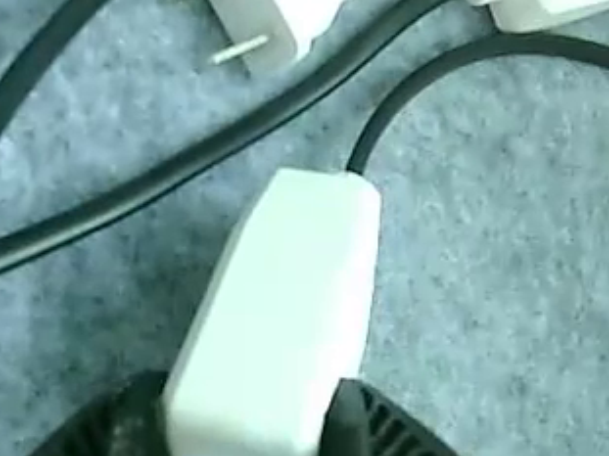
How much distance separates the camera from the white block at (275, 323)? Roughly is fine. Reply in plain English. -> 0.11 meters, roughly.
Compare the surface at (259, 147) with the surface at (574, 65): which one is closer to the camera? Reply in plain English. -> The surface at (259, 147) is nearer the lens.
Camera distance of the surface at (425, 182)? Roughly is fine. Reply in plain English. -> Looks like 0.18 meters.
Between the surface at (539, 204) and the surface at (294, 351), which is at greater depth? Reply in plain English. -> That would be the surface at (539, 204).
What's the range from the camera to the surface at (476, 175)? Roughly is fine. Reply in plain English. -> Maybe 0.19 meters.
